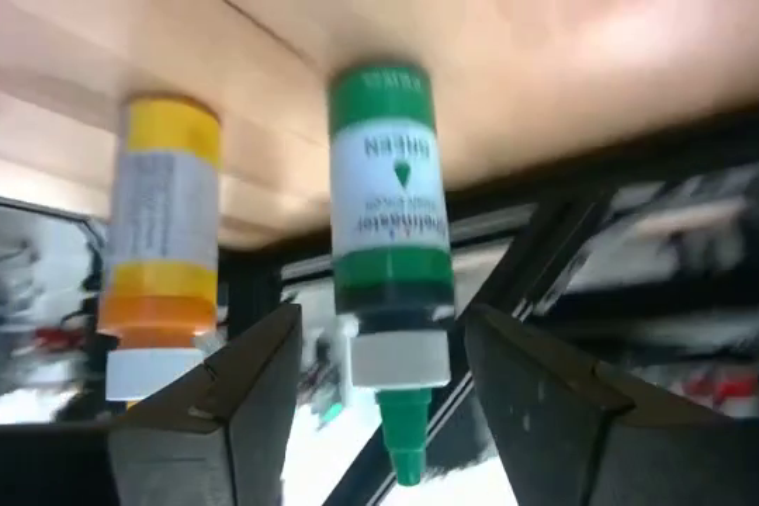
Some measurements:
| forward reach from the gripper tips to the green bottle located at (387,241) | 2 cm |
